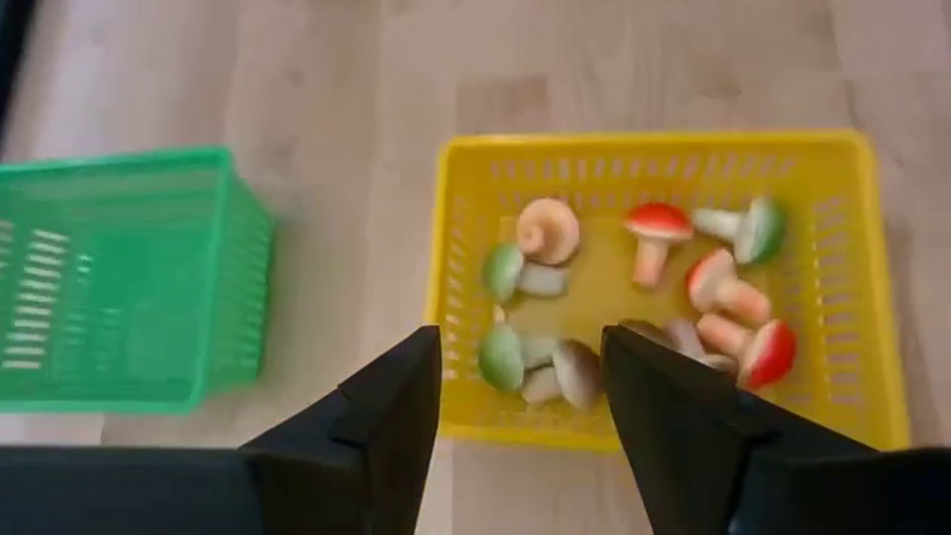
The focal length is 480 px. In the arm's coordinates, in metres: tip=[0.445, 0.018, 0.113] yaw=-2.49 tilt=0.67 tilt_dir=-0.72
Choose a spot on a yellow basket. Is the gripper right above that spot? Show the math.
Yellow basket: pixel (653, 146)
Going straight down, the gripper lands at: (540, 386)
Gap right in the picture ≈ 0.046 m
Gap up in the picture ≈ 0.083 m
Picture right, in the arm's axes = (cos(yaw), sin(yaw)) = (cos(-2.49), sin(-2.49)) = (-0.795, -0.606)
Picture up, in the arm's axes = (-sin(yaw), cos(yaw)) = (0.606, -0.795)
Move = gap right × picture right + gap up × picture up = 0.046 × (-0.795, -0.606) + 0.083 × (0.606, -0.795) = (0.014, -0.094) m
New position = tip + move = (0.445, 0.018) + (0.014, -0.094) = (0.459, -0.076) m
Distance to move = √(0.014² + (-0.094)²) = 0.095 m
Lined up (within 0.02 m)? 0.095 ≥ 0.02, so no
